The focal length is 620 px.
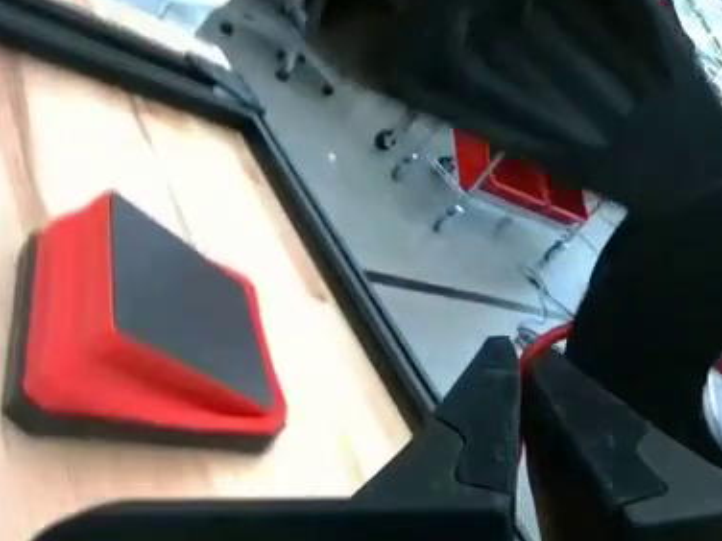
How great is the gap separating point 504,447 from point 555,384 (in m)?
0.020

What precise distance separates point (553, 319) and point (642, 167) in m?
3.099

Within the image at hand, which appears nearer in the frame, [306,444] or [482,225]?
[306,444]

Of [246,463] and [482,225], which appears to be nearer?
[246,463]

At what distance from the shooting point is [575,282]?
3.729 m

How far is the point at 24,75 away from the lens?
0.440m

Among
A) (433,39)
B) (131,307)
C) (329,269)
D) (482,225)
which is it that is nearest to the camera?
(433,39)

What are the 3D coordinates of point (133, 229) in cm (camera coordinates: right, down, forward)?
(-10.1, -1.9, 30.0)

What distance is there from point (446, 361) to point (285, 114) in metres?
1.503

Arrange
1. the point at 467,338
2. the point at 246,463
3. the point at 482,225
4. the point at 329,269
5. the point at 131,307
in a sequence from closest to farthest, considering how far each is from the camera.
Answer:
the point at 131,307, the point at 246,463, the point at 329,269, the point at 467,338, the point at 482,225

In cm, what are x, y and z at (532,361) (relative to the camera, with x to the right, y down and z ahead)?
(2.7, 1.4, 9.3)

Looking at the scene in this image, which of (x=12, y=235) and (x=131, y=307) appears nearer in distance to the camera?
(x=131, y=307)

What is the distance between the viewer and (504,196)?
313.5 centimetres

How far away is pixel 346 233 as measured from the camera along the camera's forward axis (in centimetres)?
240.8

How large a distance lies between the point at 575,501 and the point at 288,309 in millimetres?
346

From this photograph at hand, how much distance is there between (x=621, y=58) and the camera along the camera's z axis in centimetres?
10.0

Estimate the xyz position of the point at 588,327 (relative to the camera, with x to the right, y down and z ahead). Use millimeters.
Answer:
(41, 10, 107)

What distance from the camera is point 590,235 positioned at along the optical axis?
181.37 inches

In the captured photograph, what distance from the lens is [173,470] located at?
0.274 m

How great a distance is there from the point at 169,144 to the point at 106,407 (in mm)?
273

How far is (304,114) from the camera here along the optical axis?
3129 millimetres

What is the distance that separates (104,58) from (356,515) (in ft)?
1.698

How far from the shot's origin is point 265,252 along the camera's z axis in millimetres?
447
